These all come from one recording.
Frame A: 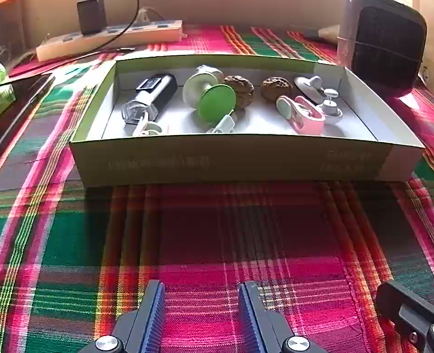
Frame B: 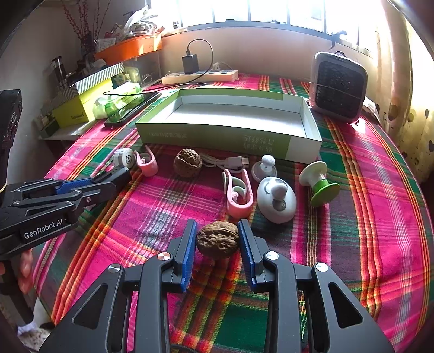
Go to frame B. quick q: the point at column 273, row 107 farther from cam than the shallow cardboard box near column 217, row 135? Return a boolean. True
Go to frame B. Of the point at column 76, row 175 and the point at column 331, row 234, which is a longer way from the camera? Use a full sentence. In terms of distance to the camera, between the point at column 76, row 175 and the point at column 331, row 234 the larger belongs to the point at column 76, row 175.
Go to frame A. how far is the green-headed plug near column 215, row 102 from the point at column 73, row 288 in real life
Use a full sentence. The point at column 73, row 288 and the green-headed plug near column 215, row 102 are 16.1 centimetres apart.
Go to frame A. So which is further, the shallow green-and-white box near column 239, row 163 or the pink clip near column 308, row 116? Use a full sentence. Of the pair the shallow green-and-white box near column 239, row 163 and the pink clip near column 308, row 116, the one farther out is the pink clip.
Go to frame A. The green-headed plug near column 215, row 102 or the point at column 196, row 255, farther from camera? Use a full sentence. Measured from the camera, the farther of the green-headed plug near column 215, row 102 and the point at column 196, row 255 is the green-headed plug near column 215, row 102.
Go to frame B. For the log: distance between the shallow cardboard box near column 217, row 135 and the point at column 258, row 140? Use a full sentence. distance from the shallow cardboard box near column 217, row 135 to the point at column 258, row 140 is roughly 4.8 centimetres
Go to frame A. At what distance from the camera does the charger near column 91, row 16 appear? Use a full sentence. The charger near column 91, row 16 lies at roughly 38.9 centimetres from the camera.
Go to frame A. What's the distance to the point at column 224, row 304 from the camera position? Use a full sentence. Measured from the camera, the point at column 224, row 304 is 11.9 centimetres away.
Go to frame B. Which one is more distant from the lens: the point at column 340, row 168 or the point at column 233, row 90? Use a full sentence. Ranking the point at column 340, row 168 and the point at column 233, row 90 by depth, the farther comes out as the point at column 233, row 90.
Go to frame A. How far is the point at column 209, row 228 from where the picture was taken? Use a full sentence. The distance from the camera to the point at column 209, row 228 comes out to 15.1 centimetres.
